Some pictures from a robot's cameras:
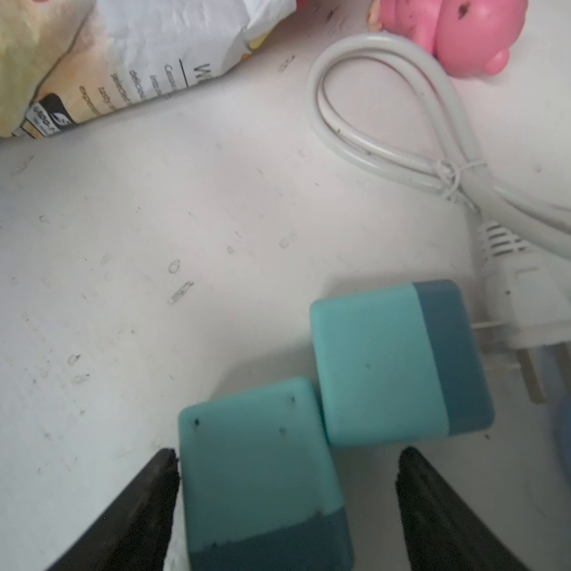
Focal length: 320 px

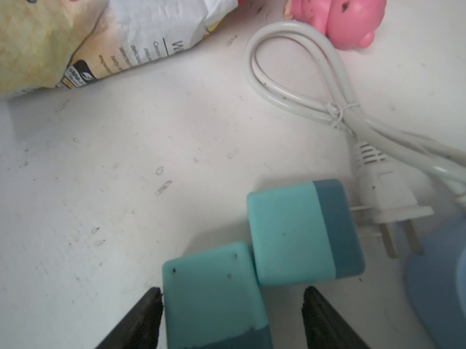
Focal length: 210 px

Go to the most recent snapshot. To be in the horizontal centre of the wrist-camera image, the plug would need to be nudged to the left.
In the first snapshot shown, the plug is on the right.
